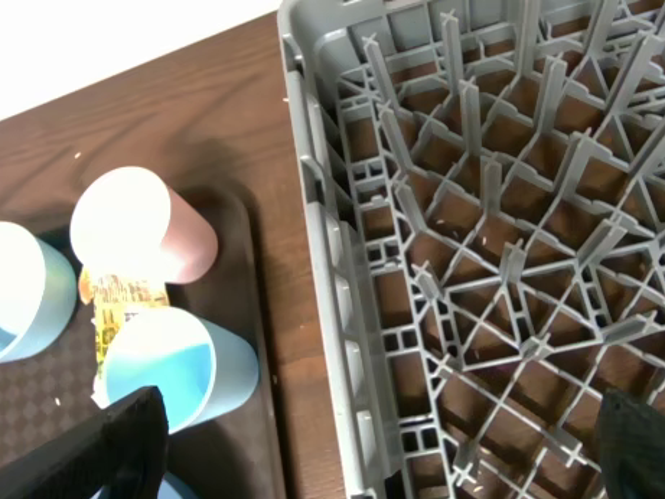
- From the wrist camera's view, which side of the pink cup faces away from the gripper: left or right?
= left
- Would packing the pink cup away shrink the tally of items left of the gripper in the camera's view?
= yes
